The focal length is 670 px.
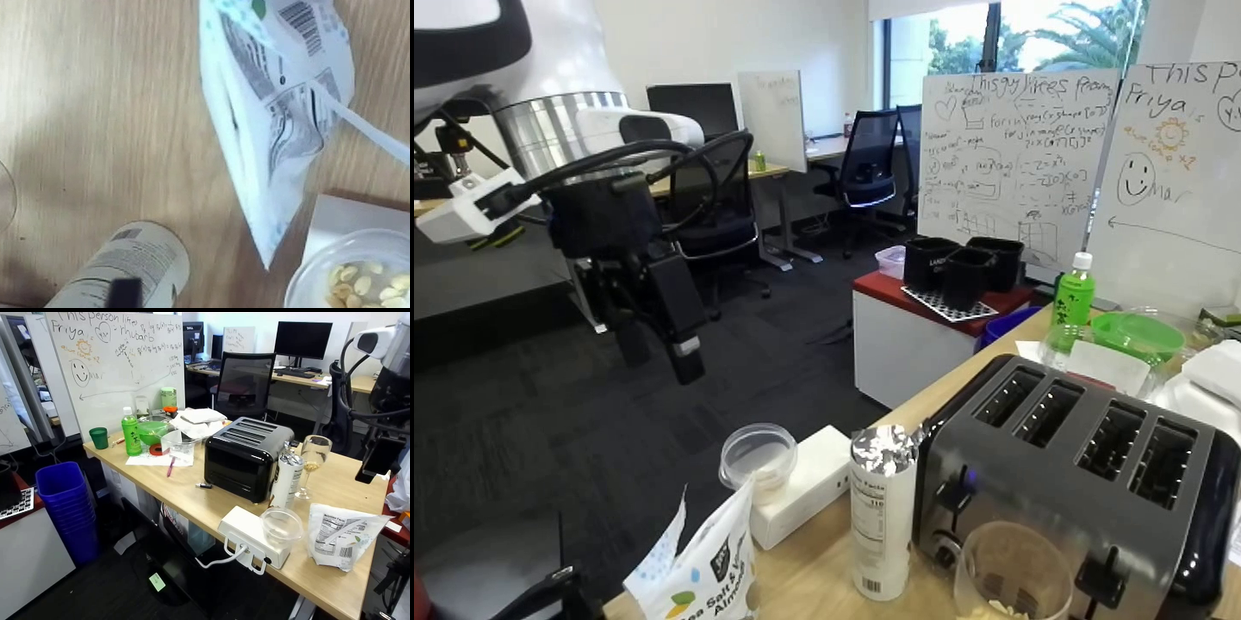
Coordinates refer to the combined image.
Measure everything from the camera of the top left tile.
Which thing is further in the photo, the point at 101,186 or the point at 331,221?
the point at 101,186

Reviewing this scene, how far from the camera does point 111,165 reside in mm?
509

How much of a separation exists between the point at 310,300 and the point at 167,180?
153 millimetres

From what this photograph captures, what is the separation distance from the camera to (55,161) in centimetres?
52.0

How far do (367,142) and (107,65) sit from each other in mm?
193

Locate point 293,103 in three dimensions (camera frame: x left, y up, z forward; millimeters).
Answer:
(-48, 27, 369)

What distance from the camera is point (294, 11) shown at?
38.8cm

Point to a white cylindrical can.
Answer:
[86,296]

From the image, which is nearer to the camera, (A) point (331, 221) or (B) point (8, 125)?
(A) point (331, 221)

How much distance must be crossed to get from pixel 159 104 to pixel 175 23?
0.059 m

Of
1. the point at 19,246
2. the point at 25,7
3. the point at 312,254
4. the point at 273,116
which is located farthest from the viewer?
the point at 19,246

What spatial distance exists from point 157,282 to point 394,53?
0.217m

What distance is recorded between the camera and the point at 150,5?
1.544 feet

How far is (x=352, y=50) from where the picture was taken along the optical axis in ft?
1.462

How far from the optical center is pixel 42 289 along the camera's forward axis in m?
0.556

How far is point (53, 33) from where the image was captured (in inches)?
19.45

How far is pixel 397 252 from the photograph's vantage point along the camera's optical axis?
0.375 metres

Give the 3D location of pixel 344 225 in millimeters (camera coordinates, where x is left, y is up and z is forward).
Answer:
(-89, -46, 425)
